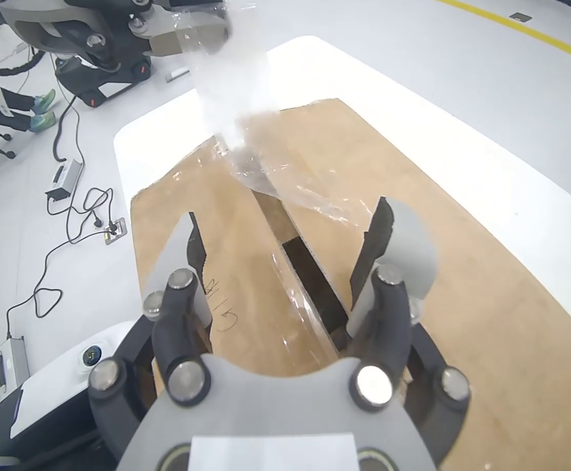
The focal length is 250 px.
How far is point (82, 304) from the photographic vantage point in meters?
1.051

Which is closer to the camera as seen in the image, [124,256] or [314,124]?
[314,124]

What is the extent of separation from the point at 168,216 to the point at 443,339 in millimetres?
195

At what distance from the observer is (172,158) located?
0.495 metres

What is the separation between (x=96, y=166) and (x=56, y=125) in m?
0.768

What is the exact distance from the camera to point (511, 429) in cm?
11.5

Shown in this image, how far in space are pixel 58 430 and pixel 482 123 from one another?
1888mm

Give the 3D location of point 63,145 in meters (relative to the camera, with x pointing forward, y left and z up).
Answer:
(1.561, 1.522, 0.604)

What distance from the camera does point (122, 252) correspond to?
3.683ft

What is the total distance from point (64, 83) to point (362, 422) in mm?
2394

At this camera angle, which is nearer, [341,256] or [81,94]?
[341,256]

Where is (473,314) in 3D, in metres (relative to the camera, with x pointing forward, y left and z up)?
(0.128, -0.098, -0.042)

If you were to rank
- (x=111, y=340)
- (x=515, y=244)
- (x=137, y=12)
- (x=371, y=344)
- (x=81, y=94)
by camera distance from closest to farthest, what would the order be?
1. (x=371, y=344)
2. (x=137, y=12)
3. (x=515, y=244)
4. (x=111, y=340)
5. (x=81, y=94)

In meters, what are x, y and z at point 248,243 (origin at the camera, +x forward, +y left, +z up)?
(0.164, 0.026, -0.005)

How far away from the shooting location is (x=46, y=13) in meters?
0.109

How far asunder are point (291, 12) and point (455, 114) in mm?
1654

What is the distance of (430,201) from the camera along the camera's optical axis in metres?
0.156

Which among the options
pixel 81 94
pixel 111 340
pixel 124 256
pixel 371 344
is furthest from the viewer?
pixel 81 94

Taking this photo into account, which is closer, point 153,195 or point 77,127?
point 153,195

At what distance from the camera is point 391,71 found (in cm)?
134.7

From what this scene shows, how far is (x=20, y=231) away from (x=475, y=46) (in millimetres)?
2881

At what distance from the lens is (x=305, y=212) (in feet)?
0.533

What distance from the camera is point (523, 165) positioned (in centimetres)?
33.5
